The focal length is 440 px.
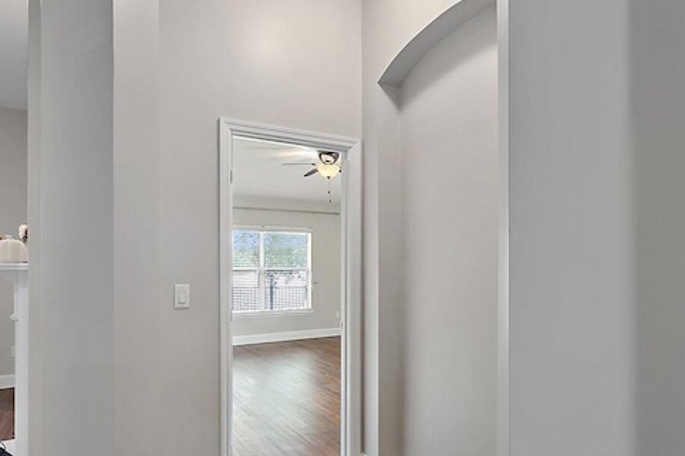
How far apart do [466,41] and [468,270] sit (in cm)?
115

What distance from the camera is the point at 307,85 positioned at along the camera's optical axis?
262cm

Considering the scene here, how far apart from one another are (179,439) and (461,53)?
2398mm

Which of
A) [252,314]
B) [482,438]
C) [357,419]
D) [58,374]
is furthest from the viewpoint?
[252,314]

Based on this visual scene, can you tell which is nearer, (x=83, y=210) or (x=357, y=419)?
(x=83, y=210)

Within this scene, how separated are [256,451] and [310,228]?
548cm

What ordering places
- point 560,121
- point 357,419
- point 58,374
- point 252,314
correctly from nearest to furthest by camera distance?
point 560,121
point 58,374
point 357,419
point 252,314

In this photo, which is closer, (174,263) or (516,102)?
(516,102)

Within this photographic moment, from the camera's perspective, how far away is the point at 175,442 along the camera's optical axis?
208cm

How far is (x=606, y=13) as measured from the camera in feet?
0.85

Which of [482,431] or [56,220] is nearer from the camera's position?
[56,220]

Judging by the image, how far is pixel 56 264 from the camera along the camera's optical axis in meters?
1.37

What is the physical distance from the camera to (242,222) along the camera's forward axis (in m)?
7.46

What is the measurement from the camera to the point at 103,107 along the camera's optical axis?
54.1 inches

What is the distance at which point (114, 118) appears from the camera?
1.46 metres

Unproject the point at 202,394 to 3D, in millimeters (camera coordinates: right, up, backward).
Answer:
(-715, -848, -2180)

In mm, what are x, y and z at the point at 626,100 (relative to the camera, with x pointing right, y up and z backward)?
(155, 70, -251)

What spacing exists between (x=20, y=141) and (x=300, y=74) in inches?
145

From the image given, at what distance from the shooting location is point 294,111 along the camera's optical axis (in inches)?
101

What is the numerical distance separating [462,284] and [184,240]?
142 cm

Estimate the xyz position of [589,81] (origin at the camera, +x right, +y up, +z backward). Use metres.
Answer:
(0.14, 0.08, -0.27)

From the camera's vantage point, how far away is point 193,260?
2207 millimetres

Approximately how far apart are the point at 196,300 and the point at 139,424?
2.53 feet
